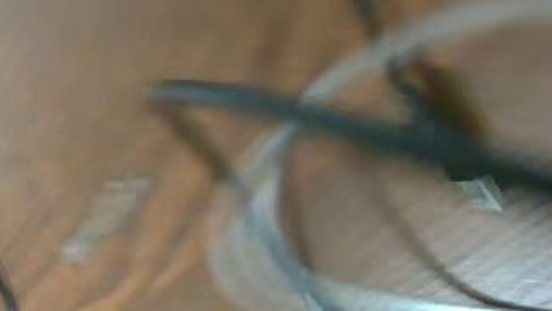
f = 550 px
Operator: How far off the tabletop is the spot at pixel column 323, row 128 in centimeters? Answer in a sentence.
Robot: Its height is 0.0 centimetres.
